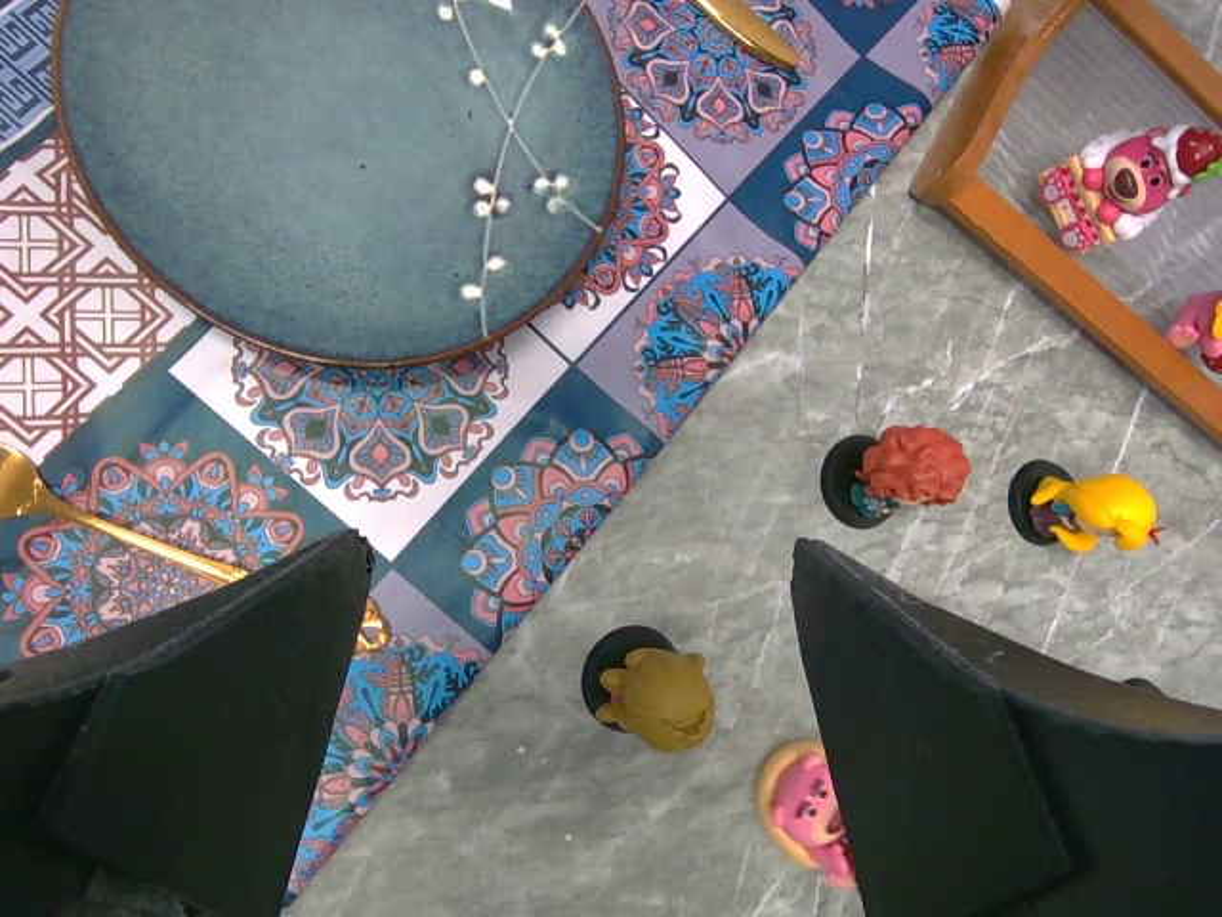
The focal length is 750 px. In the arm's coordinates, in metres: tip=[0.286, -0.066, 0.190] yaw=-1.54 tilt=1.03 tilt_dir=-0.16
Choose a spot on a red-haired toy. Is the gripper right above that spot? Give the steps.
Red-haired toy: at (913, 467)
Going straight down, the gripper lands at: (472, 549)
Gap right in the picture ≈ 0.182 m
Gap up in the picture ≈ 0.039 m
Picture right, in the arm's axes = (cos(yaw), sin(yaw)) = (cos(-1.54), sin(-1.54)) = (0.031, -1.000)
Picture up, in the arm's axes = (-sin(yaw), cos(yaw)) = (1.000, 0.031)
Move = gap right * picture right + gap up * picture up = 0.182 * (0.031, -1.000) + 0.039 * (1.000, 0.031) = (0.045, -0.181) m
Goal = tip + move = (0.286, -0.066) + (0.045, -0.181) = (0.331, -0.247) m
Distance to move = sqrt(0.045^2 + (-0.181)^2) = 0.187 m
Lined up (within 0.02 m)? 0.187 >= 0.02, so no
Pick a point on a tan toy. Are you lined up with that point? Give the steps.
Tan toy: at (642, 688)
Going straight down, the gripper lands at: (472, 549)
Gap right in the picture ≈ 0.062 m
Gap up in the picture ≈ -0.052 m
Picture right, in the arm's axes = (cos(yaw), sin(yaw)) = (cos(-1.54), sin(-1.54)) = (0.031, -1.000)
Picture up, in the arm's axes = (-sin(yaw), cos(yaw)) = (1.000, 0.031)
Move = gap right * picture right + gap up * picture up = 0.062 * (0.031, -1.000) + (-0.052) * (1.000, 0.031) = (-0.050, -0.064) m
Goal = tip + move = (0.286, -0.066) + (-0.050, -0.064) = (0.236, -0.130) m
Distance to move = sqrt((-0.050)^2 + (-0.064)^2) = 0.081 m
Lined up (within 0.02 m)? 0.081 >= 0.02, so no
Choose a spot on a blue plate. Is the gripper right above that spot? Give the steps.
Blue plate: at (308, 163)
Going straight down, the gripper lands at: (472, 549)
Gap right in the picture ≈ -0.073 m
Gap up in the picture ≈ 0.154 m
Picture right, in the arm's axes = (cos(yaw), sin(yaw)) = (cos(-1.54), sin(-1.54)) = (0.031, -1.000)
Picture up, in the arm's axes = (-sin(yaw), cos(yaw)) = (1.000, 0.031)
Move = gap right * picture right + gap up * picture up = -0.073 * (0.031, -1.000) + 0.154 * (1.000, 0.031) = (0.152, 0.078) m
Goal = tip + move = (0.286, -0.066) + (0.152, 0.078) = (0.438, 0.012) m
Distance to move = sqrt(0.152^2 + 0.078^2) = 0.171 m
Lined up (within 0.02 m)? 0.171 >= 0.02, so no
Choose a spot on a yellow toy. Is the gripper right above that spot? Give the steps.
Yellow toy: at (1054, 507)
Going straight down, the gripper lands at: (472, 549)
Gap right in the picture ≈ 0.291 m
Gap up in the picture ≈ 0.026 m
Picture right, in the arm's axes = (cos(yaw), sin(yaw)) = (cos(-1.54), sin(-1.54)) = (0.031, -1.000)
Picture up, in the arm's axes = (-sin(yaw), cos(yaw)) = (1.000, 0.031)
Move = gap right * picture right + gap up * picture up = 0.291 * (0.031, -1.000) + 0.026 * (1.000, 0.031) = (0.035, -0.290) m
Goal = tip + move = (0.286, -0.066) + (0.035, -0.290) = (0.321, -0.356) m
Distance to move = sqrt(0.035^2 + (-0.290)^2) = 0.292 m
Lined up (within 0.02 m)? 0.292 >= 0.02, so no
